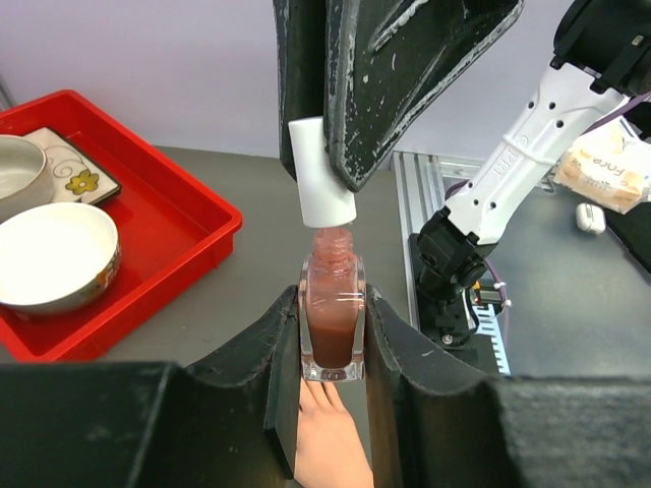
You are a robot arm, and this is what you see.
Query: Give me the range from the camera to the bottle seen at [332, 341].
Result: 118 mm
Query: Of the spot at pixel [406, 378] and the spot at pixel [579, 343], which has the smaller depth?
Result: The spot at pixel [406, 378]
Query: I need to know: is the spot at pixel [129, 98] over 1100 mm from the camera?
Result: No
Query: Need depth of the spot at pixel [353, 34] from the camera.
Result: 97 mm
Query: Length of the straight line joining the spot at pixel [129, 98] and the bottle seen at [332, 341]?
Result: 750 mm
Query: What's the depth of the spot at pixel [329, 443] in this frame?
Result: 415 mm
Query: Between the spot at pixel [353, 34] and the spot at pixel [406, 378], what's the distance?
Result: 80 mm
